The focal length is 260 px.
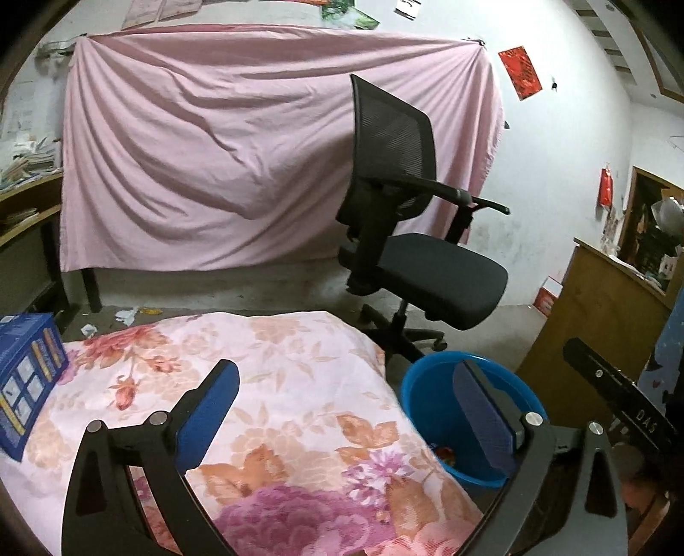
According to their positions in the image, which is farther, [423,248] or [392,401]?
[423,248]

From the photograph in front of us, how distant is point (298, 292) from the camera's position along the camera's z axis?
4.019 ft

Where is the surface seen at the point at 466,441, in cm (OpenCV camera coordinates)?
(25.8, 32.1, 44.1)

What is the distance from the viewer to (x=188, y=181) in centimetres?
78.2

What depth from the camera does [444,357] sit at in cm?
42.6

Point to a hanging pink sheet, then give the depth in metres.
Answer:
(214,150), 0.772 metres

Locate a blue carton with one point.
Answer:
[26,377]

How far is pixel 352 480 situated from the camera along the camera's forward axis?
0.568 ft

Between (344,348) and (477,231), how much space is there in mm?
1312

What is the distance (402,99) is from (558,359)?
112.3 centimetres

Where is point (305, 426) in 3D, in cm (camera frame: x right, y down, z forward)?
(-3.6, 13.0, 22.4)

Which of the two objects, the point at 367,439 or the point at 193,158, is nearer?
the point at 367,439

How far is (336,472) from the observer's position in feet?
0.588

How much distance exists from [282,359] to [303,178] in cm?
79.9

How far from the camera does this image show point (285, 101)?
76.9 centimetres

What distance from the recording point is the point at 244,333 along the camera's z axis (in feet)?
1.052

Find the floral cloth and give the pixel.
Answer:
(299, 385)

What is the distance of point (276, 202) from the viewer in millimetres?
934

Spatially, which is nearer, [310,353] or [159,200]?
[310,353]

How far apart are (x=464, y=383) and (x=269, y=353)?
24.9 centimetres

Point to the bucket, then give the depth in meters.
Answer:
(428, 411), 0.458 meters
